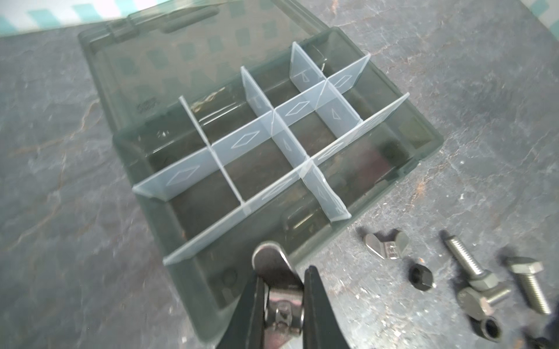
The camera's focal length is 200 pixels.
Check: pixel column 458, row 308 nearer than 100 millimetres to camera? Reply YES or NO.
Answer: NO.
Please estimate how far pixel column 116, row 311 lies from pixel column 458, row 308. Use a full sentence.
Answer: The segment joining pixel column 116, row 311 and pixel column 458, row 308 has a length of 349 millimetres.
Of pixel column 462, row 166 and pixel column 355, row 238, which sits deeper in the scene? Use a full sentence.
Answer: Of pixel column 462, row 166 and pixel column 355, row 238, the more distant from the viewpoint is pixel column 462, row 166.
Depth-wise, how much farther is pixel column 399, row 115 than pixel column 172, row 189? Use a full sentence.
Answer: Subtracting the depth of pixel column 172, row 189 from that of pixel column 399, row 115 gives 42 millimetres.
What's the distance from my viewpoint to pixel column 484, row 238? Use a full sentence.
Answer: The camera sees pixel column 484, row 238 at a depth of 236 millimetres.
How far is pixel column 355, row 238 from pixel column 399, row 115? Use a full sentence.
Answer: The segment joining pixel column 355, row 238 and pixel column 399, row 115 has a length of 154 millimetres.
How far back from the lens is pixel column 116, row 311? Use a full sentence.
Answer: The distance from the camera to pixel column 116, row 311 is 186 millimetres.
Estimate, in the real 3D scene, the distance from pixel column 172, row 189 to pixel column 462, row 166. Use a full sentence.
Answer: Going straight from pixel column 172, row 189 to pixel column 462, row 166 covers 367 millimetres.
